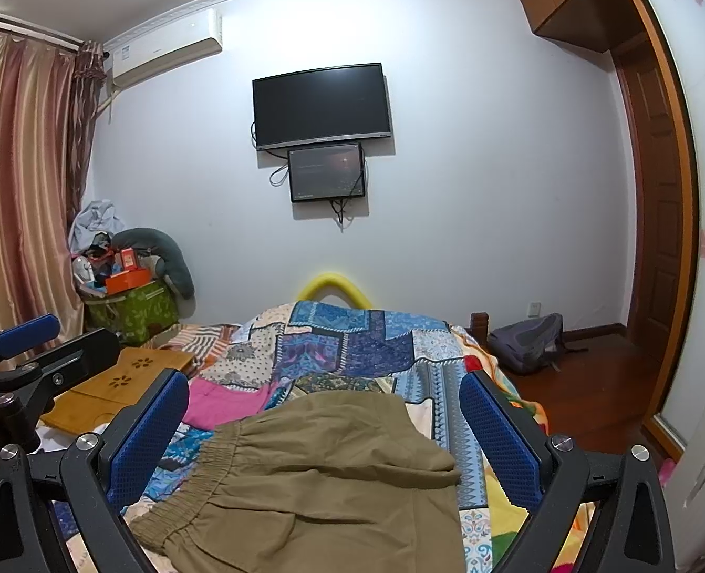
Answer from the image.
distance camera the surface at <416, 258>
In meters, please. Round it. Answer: Roughly 1.76 meters.
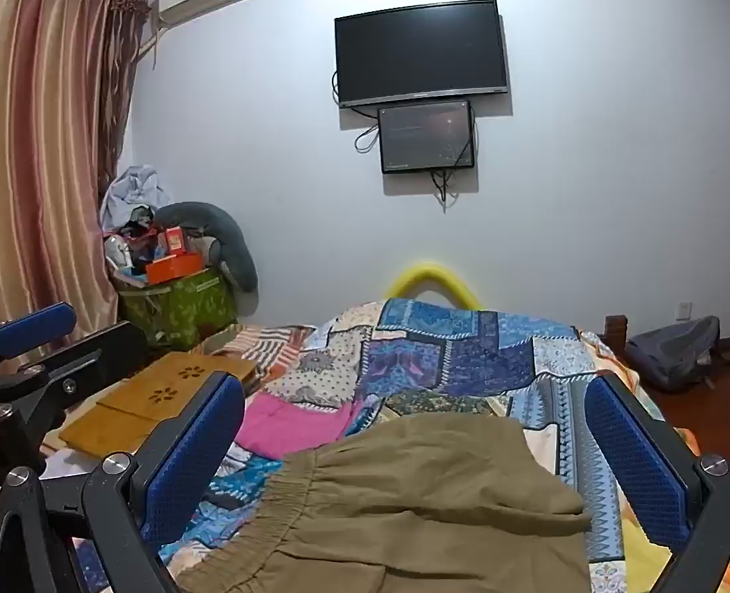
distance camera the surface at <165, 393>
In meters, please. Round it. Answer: Roughly 0.93 meters.
